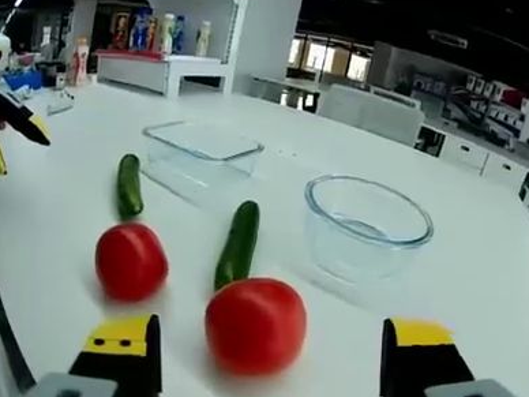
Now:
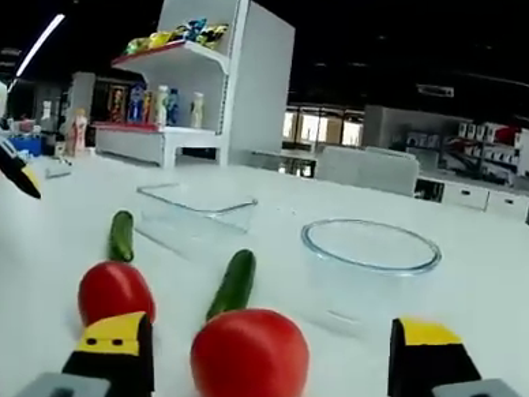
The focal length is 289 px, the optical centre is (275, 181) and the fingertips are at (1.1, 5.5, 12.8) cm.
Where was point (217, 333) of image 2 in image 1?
[228, 301]
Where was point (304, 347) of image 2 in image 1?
[304, 314]
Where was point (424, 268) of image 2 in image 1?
[417, 242]
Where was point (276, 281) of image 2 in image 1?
[277, 233]
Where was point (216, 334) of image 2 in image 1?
[226, 302]
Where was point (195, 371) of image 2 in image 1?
[208, 334]
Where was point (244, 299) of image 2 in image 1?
[249, 256]
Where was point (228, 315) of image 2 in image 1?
[237, 284]
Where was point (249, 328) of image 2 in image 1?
[257, 297]
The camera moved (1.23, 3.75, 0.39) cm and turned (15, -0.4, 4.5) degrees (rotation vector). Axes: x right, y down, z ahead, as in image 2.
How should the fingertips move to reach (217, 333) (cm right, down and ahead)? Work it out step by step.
Match in image 1: (228, 301)
Lens distortion: too large to triangulate
Estimated depth ≈ 14.6 cm
Right of the camera ≈ -3.3 cm
Down from the camera ≈ 8.7 cm
From the fingertips = (right, down, depth) - fingertips = (-3.3, 8.7, 14.6) - (1.1, 5.5, 12.8) = (-4.4, 3.2, 1.8) cm
Is that point where the fingertips would close? no
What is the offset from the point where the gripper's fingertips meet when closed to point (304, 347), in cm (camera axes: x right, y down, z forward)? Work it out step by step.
Match in image 1: (304, 314)
Lens distortion: too large to triangulate
Estimated depth ≈ 15.3 cm
Right of the camera ≈ 1.7 cm
Down from the camera ≈ 10.0 cm
From the fingertips = (right, down, depth) - fingertips = (1.7, 10.0, 15.3) - (1.1, 5.5, 12.8) = (0.6, 4.5, 2.5) cm
Is that point where the fingertips would close? no
